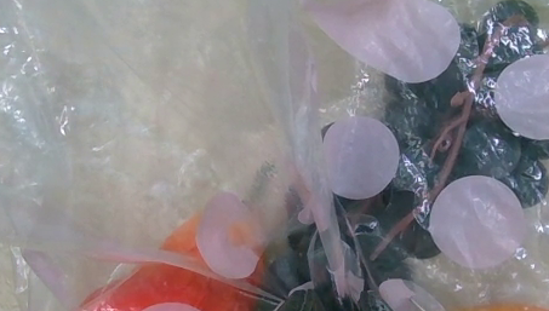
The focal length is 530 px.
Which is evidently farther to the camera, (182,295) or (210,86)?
(210,86)

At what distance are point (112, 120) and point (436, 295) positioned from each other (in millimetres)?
139

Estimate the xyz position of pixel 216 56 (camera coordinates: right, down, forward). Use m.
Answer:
(-0.022, -0.038, 0.210)

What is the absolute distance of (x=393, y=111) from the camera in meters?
0.16

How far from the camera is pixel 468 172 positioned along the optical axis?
0.480 feet

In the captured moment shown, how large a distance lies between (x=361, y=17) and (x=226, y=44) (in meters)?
0.06

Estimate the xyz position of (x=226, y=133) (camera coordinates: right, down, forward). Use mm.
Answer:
(-18, -8, 207)

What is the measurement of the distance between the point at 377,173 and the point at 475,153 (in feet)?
0.10

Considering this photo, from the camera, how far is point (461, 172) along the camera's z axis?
14.7 cm

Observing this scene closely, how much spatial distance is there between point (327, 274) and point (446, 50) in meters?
0.08

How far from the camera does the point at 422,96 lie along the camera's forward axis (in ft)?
0.52

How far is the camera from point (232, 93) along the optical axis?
208mm

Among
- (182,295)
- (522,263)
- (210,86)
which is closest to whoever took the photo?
(522,263)

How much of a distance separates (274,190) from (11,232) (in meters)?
0.10

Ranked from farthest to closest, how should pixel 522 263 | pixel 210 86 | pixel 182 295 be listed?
pixel 210 86 → pixel 182 295 → pixel 522 263

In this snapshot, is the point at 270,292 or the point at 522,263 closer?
the point at 522,263

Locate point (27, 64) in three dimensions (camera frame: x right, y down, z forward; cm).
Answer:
(-9.5, -3.5, 21.9)

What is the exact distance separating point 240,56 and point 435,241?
10.6 cm

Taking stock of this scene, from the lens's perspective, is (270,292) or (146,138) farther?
(146,138)

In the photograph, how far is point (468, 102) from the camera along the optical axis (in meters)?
0.15

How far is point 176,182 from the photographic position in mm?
208

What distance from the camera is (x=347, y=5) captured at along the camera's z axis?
0.572 ft

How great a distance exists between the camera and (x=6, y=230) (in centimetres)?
21.2
